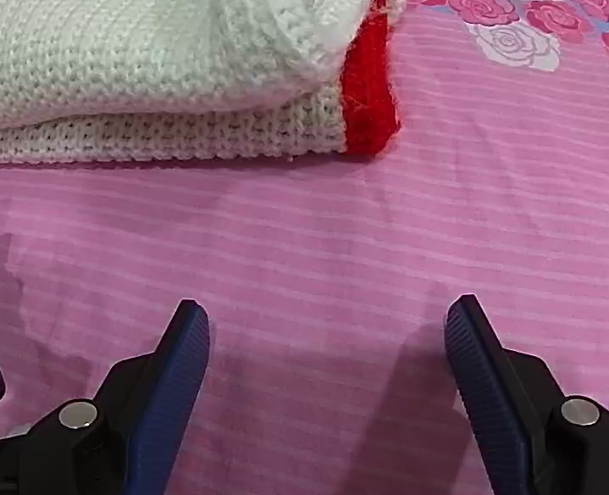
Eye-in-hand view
Of the surface at (163, 355) and the surface at (489, 176), which one is farther from the camera?
the surface at (489, 176)
Distance of the surface at (15, 80) from the lens? Use centimetres.
approximately 14 cm
What distance separates the surface at (272, 245) from the surface at (283, 2)? Use centimetres.
approximately 7 cm
Could you tell me how far apart the surface at (163, 355) and the surface at (15, 80) really are? Use centimetres.
approximately 11 cm
